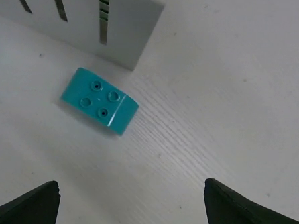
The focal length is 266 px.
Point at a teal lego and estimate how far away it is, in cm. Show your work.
Position in the image: (100, 100)
Edges: (69, 81), (130, 119)
Size in pixels = sqrt((130 - 69)**2 + (119 - 81)**2) = 72 px
Physical size ~ 5.9 cm
Distance = focal length * physical size / size in pixels = 266 * 5.9 / 72 = 21.8 cm
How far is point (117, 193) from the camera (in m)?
0.26
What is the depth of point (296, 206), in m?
0.29
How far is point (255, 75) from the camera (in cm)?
27.8
